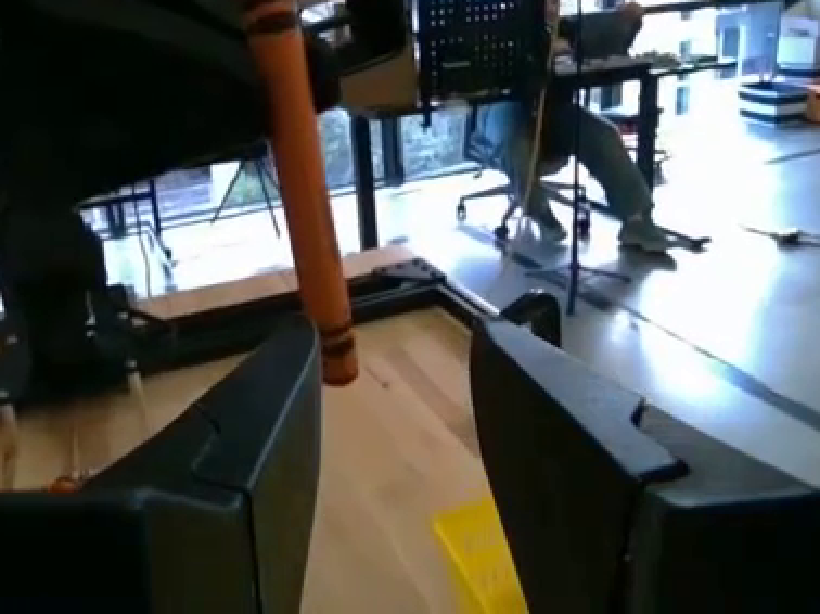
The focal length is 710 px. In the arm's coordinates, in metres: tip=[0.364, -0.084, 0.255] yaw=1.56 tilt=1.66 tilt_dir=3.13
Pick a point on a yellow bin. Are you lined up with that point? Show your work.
Yellow bin: at (467, 528)
Spot straight below the gripper: below the picture
Gap right in the picture: about 0.040 m
Gap up in the picture: about 0.210 m
Picture right, in the arm's axes = (cos(yaw), sin(yaw)) = (cos(1.56), sin(1.56)) = (0.011, 1.000)
Picture up, in the arm's axes = (-sin(yaw), cos(yaw)) = (-1.000, 0.011)
Move = gap right * picture right + gap up * picture up = 0.040 * (0.011, 1.000) + 0.210 * (-1.000, 0.011) = (-0.210, 0.042) m
Target = tip + move = (0.364, -0.084) + (-0.210, 0.042) = (0.154, -0.042) m
Length of the move = sqrt((-0.210)^2 + 0.042^2) = 0.214 m
Lined up (within 0.02 m)? 0.214 >= 0.02, so no
